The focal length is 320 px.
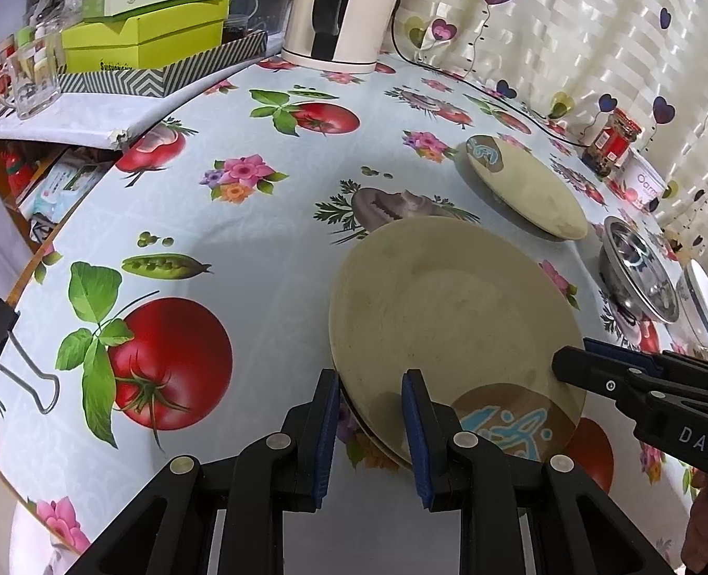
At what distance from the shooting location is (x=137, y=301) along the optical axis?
0.465ft

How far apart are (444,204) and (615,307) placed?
194mm

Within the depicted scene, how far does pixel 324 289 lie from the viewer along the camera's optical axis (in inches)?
6.73

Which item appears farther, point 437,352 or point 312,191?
point 312,191

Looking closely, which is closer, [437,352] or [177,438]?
[177,438]

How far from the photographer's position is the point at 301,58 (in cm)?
35.1

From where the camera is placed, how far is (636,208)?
43.2 cm

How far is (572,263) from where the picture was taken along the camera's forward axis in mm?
242

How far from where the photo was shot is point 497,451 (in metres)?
0.068

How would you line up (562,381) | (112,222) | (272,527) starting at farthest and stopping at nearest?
1. (112,222)
2. (562,381)
3. (272,527)

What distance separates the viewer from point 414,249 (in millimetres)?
170

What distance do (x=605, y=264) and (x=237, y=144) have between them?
342 mm

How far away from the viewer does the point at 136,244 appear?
159 mm

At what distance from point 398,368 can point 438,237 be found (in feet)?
0.264

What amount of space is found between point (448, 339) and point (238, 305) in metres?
0.107

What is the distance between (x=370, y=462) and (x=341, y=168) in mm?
199

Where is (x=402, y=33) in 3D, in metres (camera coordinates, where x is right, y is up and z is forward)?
(0.082, 0.468, 0.448)

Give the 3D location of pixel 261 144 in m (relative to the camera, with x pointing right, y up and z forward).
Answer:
(-0.074, 0.115, 0.233)

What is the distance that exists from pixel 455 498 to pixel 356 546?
0.074 metres

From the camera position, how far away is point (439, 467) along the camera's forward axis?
6.8cm

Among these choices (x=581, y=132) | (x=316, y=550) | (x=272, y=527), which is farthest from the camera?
(x=581, y=132)

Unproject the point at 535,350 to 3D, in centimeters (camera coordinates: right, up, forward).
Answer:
(10.2, -3.5, 15.8)
